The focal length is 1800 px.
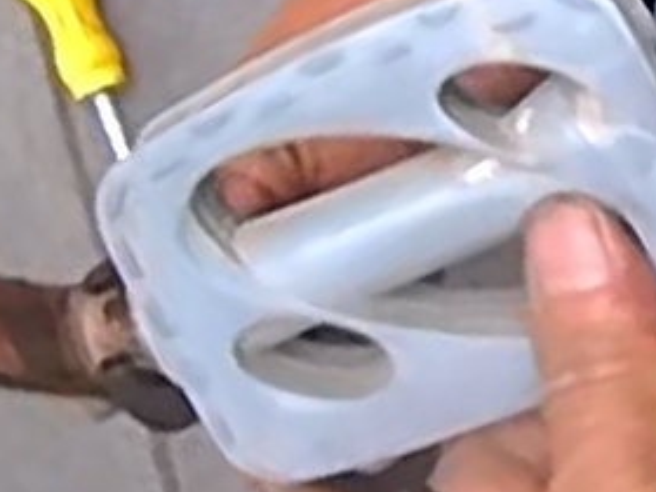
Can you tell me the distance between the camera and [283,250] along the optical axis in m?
0.303

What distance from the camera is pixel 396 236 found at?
30.0 centimetres

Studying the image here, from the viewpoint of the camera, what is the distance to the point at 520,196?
0.956 feet

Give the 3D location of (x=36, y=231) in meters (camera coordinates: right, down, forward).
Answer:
(-0.080, -0.004, 0.491)

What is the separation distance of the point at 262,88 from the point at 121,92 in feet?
0.717

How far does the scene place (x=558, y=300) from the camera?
28.5cm

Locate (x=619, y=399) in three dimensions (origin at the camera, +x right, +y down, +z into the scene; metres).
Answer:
(0.043, 0.023, 0.273)

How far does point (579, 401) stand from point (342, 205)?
0.054 meters

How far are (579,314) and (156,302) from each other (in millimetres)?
71

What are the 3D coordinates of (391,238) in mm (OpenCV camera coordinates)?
(10, -1, 300)

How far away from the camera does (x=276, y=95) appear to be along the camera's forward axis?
28.8 cm

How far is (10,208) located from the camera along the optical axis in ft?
1.619

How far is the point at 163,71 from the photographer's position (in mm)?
507

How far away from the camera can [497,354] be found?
11.83 inches

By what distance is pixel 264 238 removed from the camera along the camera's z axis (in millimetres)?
305
